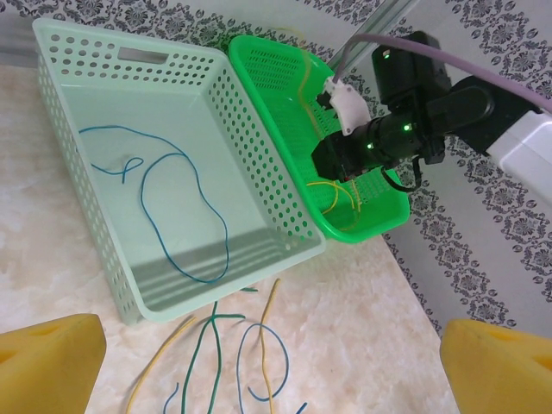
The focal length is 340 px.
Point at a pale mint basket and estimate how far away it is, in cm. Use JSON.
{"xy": [178, 92], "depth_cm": 52.8}
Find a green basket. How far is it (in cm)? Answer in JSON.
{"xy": [271, 68], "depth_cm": 62.6}
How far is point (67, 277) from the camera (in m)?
0.326
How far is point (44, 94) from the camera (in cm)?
37.1
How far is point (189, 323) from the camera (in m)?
0.371
